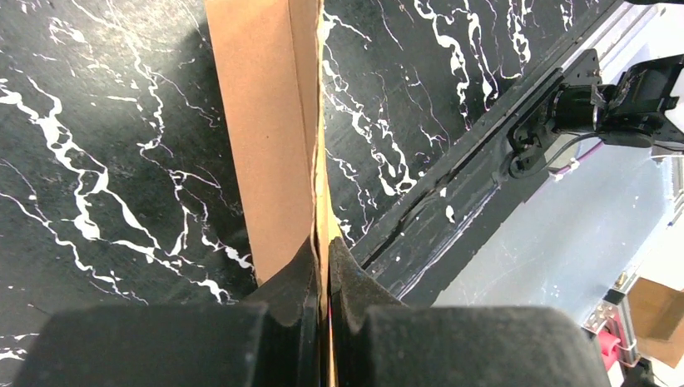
> Say the depth of pixel (404, 46).
(A) 0.362 m
(B) 0.245 m
(C) 0.536 m
(D) 0.794 m
A
> I'd like the distance from the camera to pixel (6, 52).
(A) 0.335 m
(B) 0.213 m
B
> Please tell me whether pixel (364, 75) or pixel (96, 148) is farther from the camera.
(A) pixel (364, 75)
(B) pixel (96, 148)
A
> Any idea how far pixel (15, 146) is from pixel (139, 111)?
(A) 0.077 m
(B) 0.118 m
A
> For this image, is pixel (15, 146) less than 0.5 m away from the camera?
(A) No
(B) Yes
B
